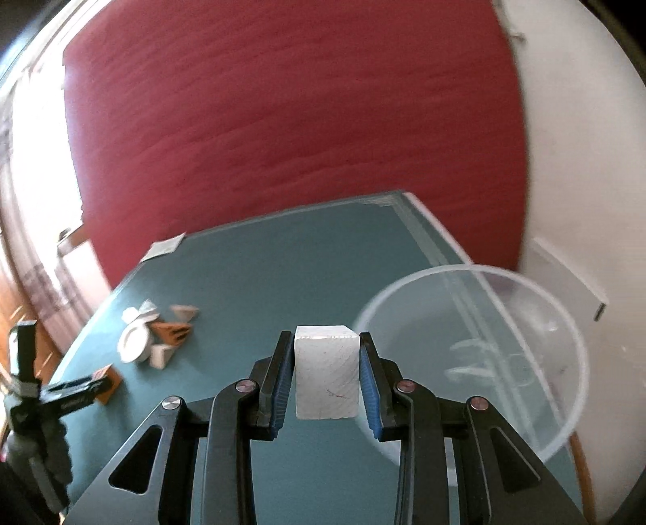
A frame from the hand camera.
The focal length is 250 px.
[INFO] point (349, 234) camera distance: 436 mm.
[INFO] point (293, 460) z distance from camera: 150 mm.
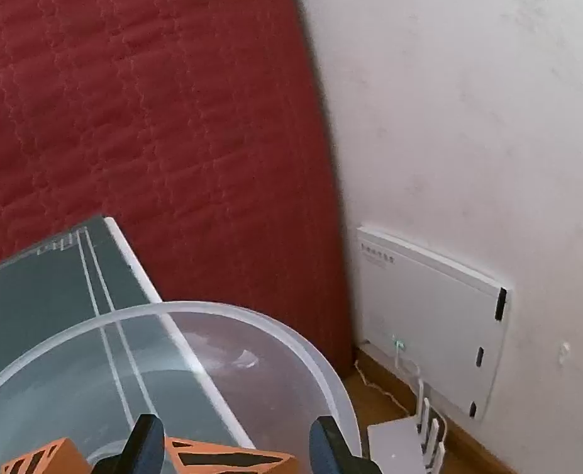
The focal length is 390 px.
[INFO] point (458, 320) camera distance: 694 mm.
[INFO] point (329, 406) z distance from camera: 142 mm.
